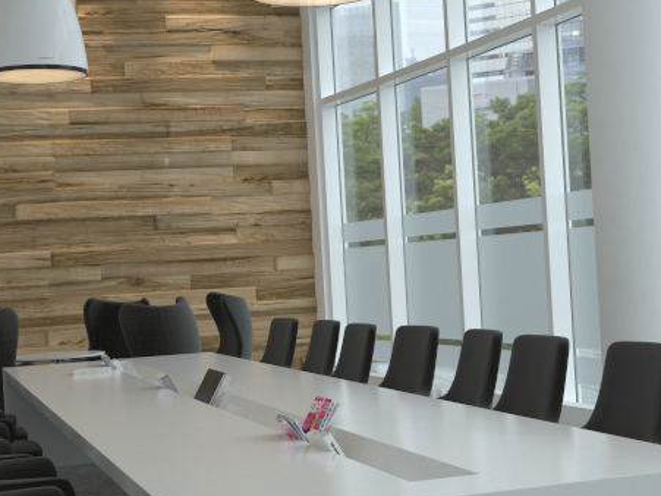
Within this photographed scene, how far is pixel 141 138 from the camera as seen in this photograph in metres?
14.3

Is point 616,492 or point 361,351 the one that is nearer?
point 616,492

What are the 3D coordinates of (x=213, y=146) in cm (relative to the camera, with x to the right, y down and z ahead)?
(-130, -113, 1447)

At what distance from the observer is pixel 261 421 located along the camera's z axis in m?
5.58

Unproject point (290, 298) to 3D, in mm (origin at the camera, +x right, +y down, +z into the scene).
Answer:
(-445, 572, 14693)

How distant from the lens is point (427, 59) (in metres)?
12.1

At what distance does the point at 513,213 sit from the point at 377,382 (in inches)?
109

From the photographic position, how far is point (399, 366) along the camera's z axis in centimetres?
723

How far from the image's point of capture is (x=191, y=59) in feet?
47.5

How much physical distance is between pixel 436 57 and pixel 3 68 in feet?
12.6

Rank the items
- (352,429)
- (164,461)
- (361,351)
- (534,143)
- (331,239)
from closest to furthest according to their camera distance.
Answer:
(164,461) → (352,429) → (361,351) → (534,143) → (331,239)

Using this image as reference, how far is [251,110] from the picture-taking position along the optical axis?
48.0 feet

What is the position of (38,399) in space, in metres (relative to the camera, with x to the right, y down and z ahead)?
(-1.47, 0.76, 6.56)

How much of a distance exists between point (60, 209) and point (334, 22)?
3.64 metres

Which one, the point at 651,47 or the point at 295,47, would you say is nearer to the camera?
the point at 651,47

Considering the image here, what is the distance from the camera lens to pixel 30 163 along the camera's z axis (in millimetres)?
13953

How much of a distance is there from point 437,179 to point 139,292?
380 centimetres

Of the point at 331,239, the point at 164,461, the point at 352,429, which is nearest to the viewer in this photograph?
the point at 164,461

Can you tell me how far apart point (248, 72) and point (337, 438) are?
10393mm

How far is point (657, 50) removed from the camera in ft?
25.2

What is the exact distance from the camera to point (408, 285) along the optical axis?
1307cm

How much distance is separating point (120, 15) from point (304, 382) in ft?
28.1

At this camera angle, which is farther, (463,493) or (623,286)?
(623,286)
